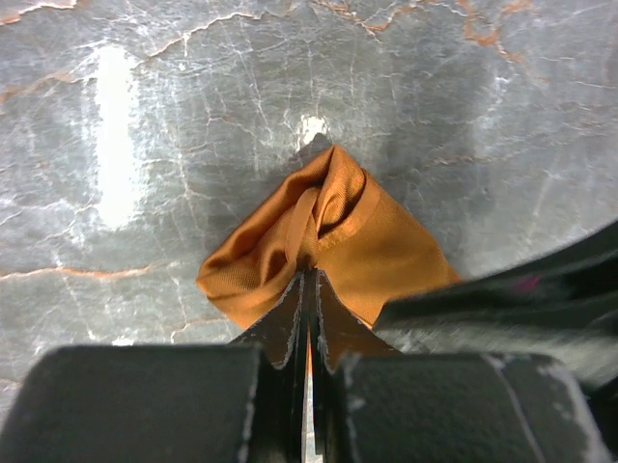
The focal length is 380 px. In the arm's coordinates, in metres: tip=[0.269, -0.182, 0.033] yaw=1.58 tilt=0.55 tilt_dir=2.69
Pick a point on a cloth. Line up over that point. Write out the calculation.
Cloth: at (329, 219)
Spot straight below the gripper: (296, 254)
Error right in the image ≈ 0.011 m
Error up in the image ≈ 0.020 m
Image right, in the arm's axes = (cos(yaw), sin(yaw)) = (cos(1.58), sin(1.58)) = (-0.009, 1.000)
Image up, in the arm's axes = (-sin(yaw), cos(yaw)) = (-1.000, -0.009)
Move = error right × image right + error up × image up = 0.011 × (-0.009, 1.000) + 0.020 × (-1.000, -0.009) = (-0.020, 0.011) m
Target = tip + move = (0.269, -0.182) + (-0.020, 0.011) = (0.249, -0.171) m
Distance to move = √((-0.020)² + 0.011²) = 0.023 m
Lined up already (within 0.02 m)? 0.023 ≥ 0.02, so no
